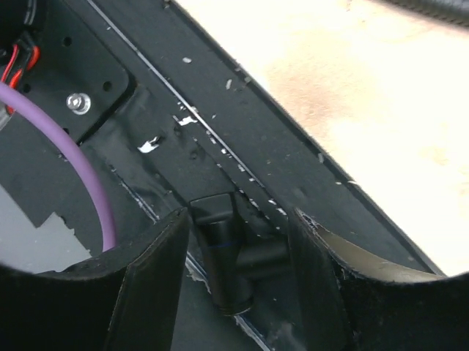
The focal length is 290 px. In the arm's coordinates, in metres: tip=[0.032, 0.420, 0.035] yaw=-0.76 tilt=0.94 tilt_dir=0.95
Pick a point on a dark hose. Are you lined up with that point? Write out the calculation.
Dark hose: pixel (453, 11)
Going straight down, the gripper lands at: (237, 214)
Error right in the picture ≈ 0.113 m
Error up in the picture ≈ 0.107 m
Picture right, in the arm's axes = (cos(yaw), sin(yaw)) = (cos(-0.76), sin(-0.76)) = (0.725, -0.689)
Picture up, in the arm's axes = (-sin(yaw), cos(yaw)) = (0.689, 0.725)
Move = error right * picture right + error up * picture up = 0.113 * (0.725, -0.689) + 0.107 * (0.689, 0.725) = (0.156, 0.000) m
Goal = tip + move = (0.032, 0.420) + (0.156, 0.000) = (0.188, 0.420) m
Length of the move = sqrt(0.156^2 + 0.000^2) = 0.156 m
Lined up (within 0.02 m)? 0.156 >= 0.02, so no
